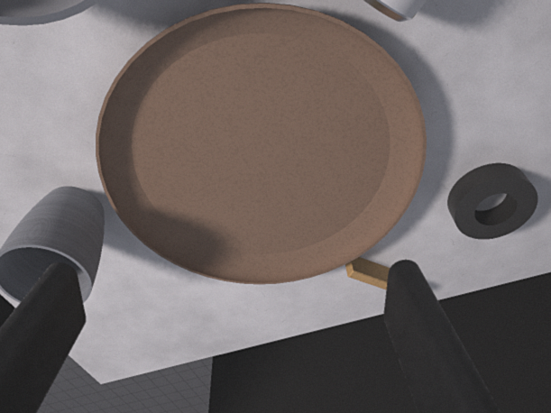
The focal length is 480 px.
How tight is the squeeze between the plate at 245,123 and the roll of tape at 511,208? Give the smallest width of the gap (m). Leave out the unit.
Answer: 0.04
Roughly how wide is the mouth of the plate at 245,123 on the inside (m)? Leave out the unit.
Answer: 0.23
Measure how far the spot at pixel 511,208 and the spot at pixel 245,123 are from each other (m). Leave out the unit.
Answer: 0.22
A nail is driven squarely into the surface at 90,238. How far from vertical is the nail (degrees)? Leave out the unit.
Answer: 85
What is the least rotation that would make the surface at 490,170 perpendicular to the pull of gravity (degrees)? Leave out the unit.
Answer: 90
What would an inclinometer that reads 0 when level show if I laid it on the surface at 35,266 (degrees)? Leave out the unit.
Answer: 84
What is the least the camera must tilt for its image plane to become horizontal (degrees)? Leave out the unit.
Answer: 38
